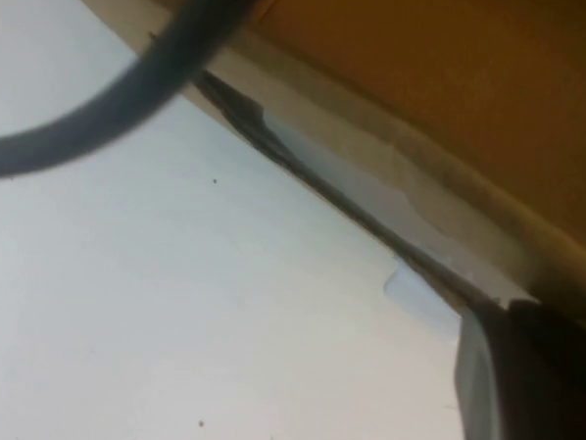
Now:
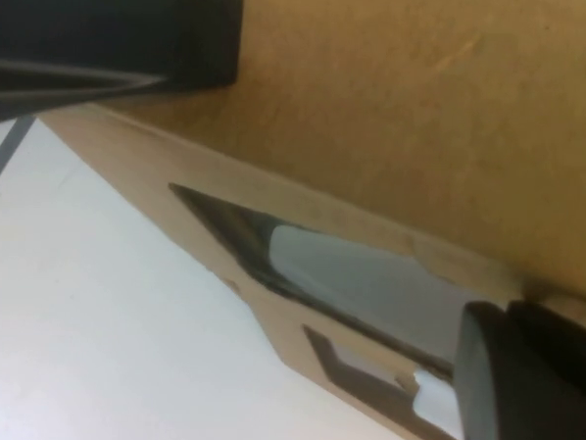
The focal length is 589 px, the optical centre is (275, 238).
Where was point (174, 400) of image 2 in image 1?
[217, 138]
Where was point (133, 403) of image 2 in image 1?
[174, 136]
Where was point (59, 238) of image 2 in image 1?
out of view
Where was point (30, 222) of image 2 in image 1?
out of view
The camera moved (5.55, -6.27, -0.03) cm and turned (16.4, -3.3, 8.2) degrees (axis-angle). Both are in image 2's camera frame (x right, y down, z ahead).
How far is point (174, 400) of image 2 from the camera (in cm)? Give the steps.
In image 1: (217, 138)
Lens distortion: small
Corrected for the turn = (217, 138) rotated by (-16.4, 3.3, -8.2) degrees = (250, 314)
Shift in y = 314 - 400 = -86 px
Pixels from centre = 314 - 238 = 76 px
Depth = (focal length · move down - pixels from centre · move ahead) / shift = (589 · (-6.27) - 76 · (-0.03)) / (-86) = (-3693.03 - (-2.28)) / (-86) = -3690.75 / (-86) = 42.9 cm
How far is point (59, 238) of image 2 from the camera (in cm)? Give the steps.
In image 1: out of view, so can't triangulate
Depth ≈ 57.1 cm
